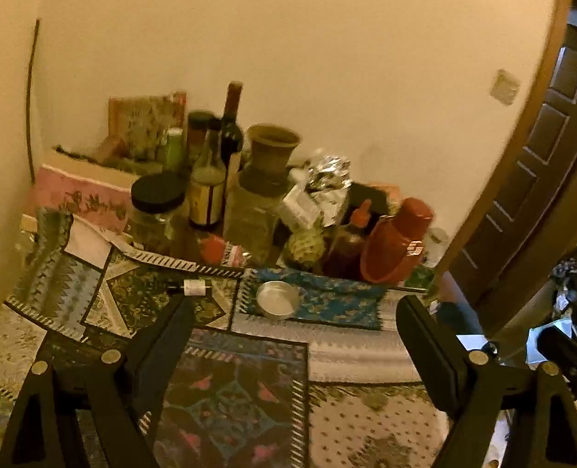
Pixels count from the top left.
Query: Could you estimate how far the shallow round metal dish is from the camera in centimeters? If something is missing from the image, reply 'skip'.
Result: The depth is 46 cm.
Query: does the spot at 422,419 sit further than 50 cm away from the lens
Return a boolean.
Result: False
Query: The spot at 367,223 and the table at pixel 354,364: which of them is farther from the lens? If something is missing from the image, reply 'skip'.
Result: The spot at 367,223.
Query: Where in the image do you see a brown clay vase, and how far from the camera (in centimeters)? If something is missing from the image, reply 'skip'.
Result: 272,152, 40 cm
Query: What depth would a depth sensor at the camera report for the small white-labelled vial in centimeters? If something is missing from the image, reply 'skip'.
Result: I'd estimate 43 cm.
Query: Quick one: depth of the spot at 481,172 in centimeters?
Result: Somewhere near 69 cm.
